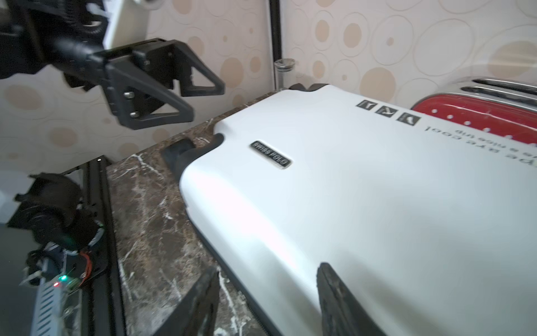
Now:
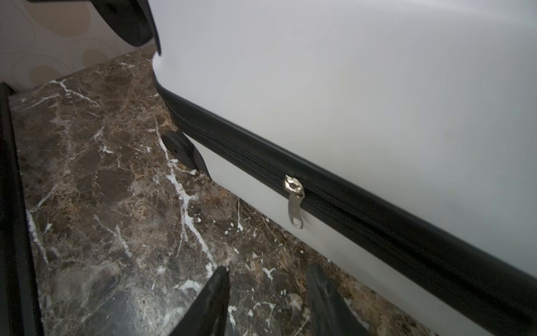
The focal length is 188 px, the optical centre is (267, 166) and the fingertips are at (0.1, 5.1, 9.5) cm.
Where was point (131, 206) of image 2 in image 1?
[183, 264]
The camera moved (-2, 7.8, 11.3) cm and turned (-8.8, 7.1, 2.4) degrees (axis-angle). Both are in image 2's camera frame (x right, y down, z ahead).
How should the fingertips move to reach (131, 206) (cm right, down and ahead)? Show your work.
In image 1: (183, 264)
Lens distortion: small
Without the rotation = (183, 264) rotated by (8.8, -7.1, -2.4) degrees = (164, 238)
Shift in x = 164 - 131 = 33 px
Pixels from centre = 164 - 267 = -103 px
Depth = (focal length · move right - pixels from centre · move ahead) / shift = (188 · (-2) - (-103) · 11.3) / 33 = (-376 - (-1163.9)) / 33 = 787.9 / 33 = 23.9 cm
Right of the camera ≈ -17.3 cm
Down from the camera ≈ 4.7 cm
Offset = (right, down, depth) - fingertips = (-17.3, 4.7, 23.9) - (0.1, 5.1, 9.5) = (-17.4, -0.4, 14.4) cm
Is that point where the fingertips would close? no
